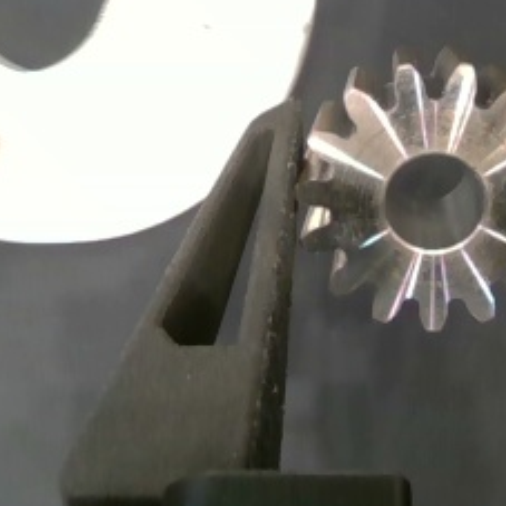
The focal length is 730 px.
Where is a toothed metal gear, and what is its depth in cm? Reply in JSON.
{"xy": [420, 208], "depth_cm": 11.0}
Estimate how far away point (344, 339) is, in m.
0.191
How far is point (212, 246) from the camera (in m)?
0.090
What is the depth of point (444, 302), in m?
0.110
